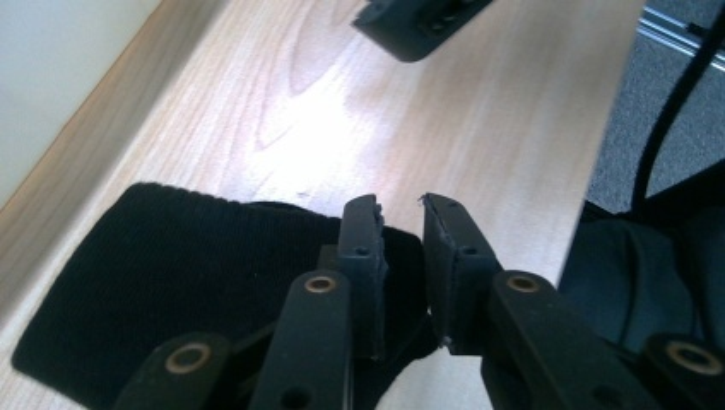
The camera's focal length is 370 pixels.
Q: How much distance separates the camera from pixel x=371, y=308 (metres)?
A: about 0.077 metres
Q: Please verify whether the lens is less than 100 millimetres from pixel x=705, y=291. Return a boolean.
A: false
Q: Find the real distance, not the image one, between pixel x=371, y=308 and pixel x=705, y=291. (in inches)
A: about 9.9 inches
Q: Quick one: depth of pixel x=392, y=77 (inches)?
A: about 6.5 inches
